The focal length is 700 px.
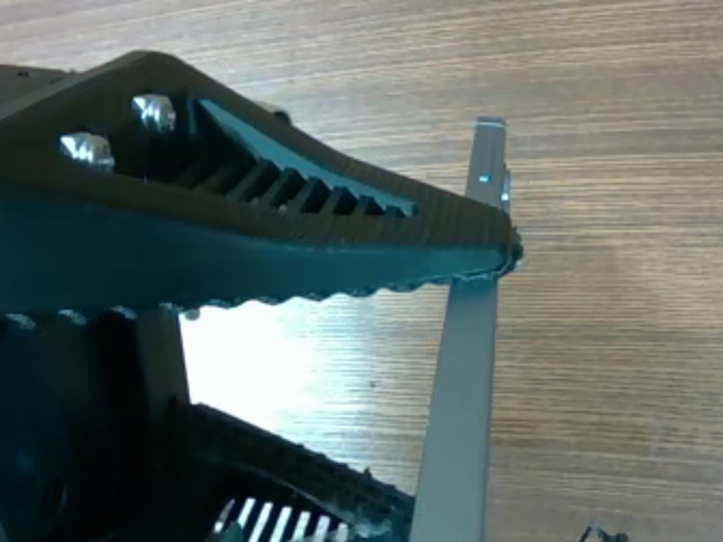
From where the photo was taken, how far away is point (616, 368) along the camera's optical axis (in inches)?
13.59

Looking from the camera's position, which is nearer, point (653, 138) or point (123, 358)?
point (123, 358)

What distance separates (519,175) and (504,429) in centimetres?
14.0

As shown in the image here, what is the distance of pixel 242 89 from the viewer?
461 millimetres

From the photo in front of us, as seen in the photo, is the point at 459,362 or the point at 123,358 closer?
the point at 459,362

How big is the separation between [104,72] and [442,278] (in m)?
0.069

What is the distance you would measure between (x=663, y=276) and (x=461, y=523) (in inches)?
12.39

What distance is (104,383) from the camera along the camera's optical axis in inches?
5.95

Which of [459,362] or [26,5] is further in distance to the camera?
[26,5]

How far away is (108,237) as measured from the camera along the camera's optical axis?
9.8 centimetres

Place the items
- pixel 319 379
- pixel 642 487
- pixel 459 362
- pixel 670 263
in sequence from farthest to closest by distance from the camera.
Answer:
pixel 319 379 > pixel 670 263 > pixel 642 487 > pixel 459 362

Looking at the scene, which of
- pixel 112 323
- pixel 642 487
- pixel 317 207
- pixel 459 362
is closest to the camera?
pixel 459 362

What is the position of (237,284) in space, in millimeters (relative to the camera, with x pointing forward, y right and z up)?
(105, -18, -2)

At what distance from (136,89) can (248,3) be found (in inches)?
14.99

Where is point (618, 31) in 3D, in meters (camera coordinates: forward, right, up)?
(0.392, 0.146, 0.136)

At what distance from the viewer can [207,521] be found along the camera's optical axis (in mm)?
157

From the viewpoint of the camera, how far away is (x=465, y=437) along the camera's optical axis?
0.082 metres

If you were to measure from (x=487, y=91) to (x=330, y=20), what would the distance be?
117 millimetres

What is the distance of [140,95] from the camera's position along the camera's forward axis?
126 millimetres

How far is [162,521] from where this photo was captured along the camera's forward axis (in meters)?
0.155

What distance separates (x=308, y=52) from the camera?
0.453 m

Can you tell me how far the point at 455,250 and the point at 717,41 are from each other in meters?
0.342

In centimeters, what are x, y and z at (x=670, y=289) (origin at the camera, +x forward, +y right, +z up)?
(34.7, 15.9, -0.9)
